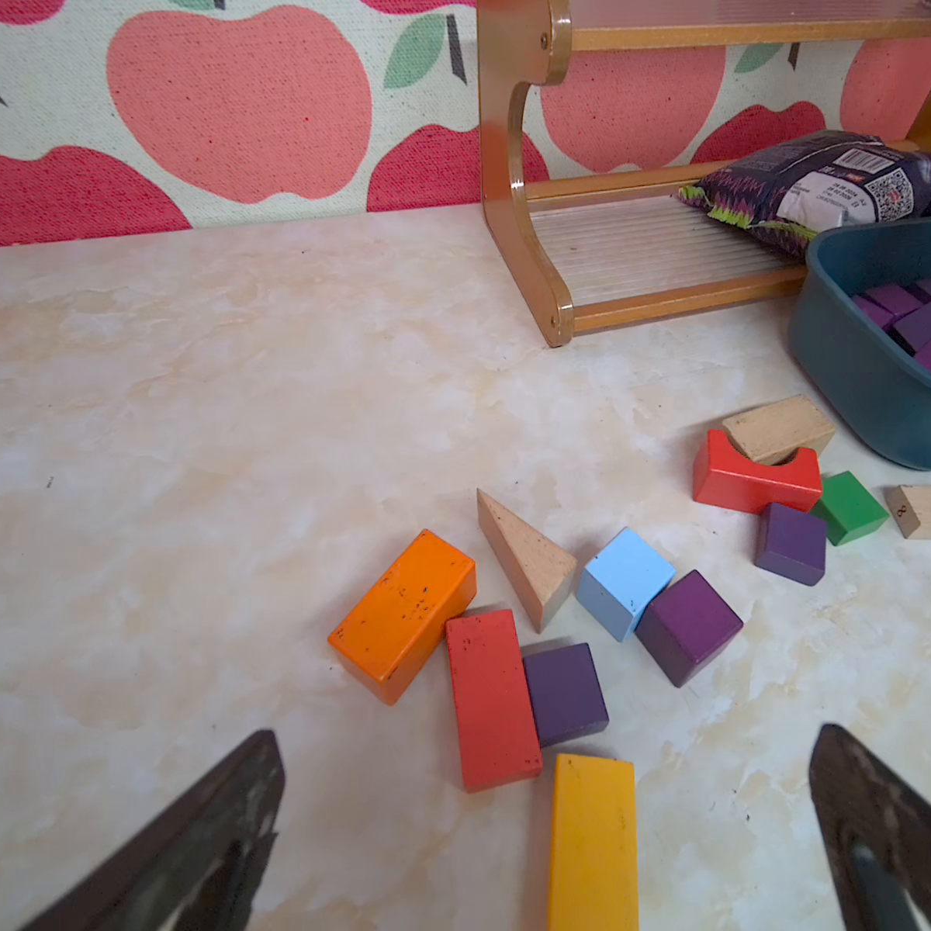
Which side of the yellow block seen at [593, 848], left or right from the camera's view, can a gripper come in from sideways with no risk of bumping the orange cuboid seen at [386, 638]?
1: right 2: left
1
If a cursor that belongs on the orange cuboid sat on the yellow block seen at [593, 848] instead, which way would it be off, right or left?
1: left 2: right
2
